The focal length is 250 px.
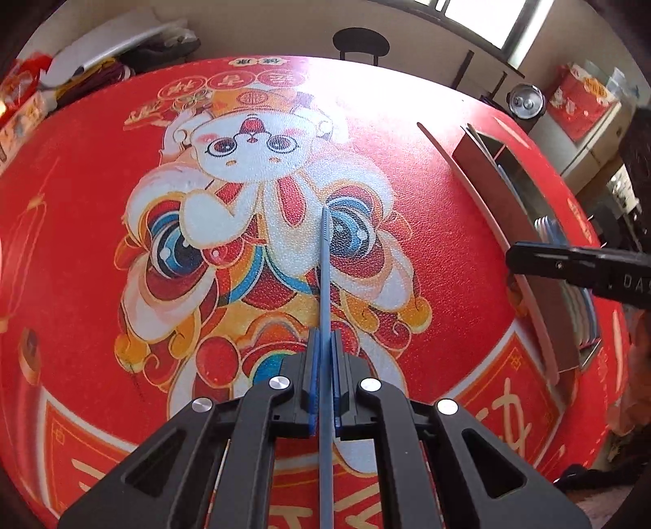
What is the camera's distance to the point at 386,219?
180 mm

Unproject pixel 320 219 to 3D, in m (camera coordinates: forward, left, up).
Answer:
(0.169, 0.002, 0.035)

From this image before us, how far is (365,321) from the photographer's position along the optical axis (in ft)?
0.465

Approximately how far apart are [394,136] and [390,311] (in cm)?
20.1

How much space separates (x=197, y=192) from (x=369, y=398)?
0.171 metres

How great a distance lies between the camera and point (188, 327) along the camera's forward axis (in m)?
0.121

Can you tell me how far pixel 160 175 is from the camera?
16.4 cm

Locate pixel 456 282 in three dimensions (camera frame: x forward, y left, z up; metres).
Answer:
(0.167, -0.098, -0.008)

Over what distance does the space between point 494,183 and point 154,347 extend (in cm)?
30.9

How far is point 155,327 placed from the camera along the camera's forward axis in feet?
0.381

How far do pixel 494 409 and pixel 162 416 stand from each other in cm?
20.9

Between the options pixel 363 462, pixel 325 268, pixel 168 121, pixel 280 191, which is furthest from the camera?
pixel 168 121

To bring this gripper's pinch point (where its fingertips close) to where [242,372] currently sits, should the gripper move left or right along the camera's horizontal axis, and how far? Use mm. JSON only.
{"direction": "left", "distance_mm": 41}

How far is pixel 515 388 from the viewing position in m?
0.136

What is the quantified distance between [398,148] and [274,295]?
0.199 meters

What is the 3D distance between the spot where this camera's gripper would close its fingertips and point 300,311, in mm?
19

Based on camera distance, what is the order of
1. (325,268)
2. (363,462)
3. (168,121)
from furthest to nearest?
(168,121), (325,268), (363,462)

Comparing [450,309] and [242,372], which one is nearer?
[242,372]

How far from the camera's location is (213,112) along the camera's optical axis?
21.3 centimetres

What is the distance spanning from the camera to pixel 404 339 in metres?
0.141

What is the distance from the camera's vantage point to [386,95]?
1.000 feet

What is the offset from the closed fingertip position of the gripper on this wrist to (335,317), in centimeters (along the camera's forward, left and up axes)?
(0.9, -0.7, 0.9)

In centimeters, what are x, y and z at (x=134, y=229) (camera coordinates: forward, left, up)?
(13.9, 13.4, 3.0)

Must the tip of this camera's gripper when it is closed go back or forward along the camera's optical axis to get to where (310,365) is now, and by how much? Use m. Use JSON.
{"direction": "back", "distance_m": 0.039}

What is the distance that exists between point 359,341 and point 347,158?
0.155 meters

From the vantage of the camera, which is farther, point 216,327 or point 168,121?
point 168,121
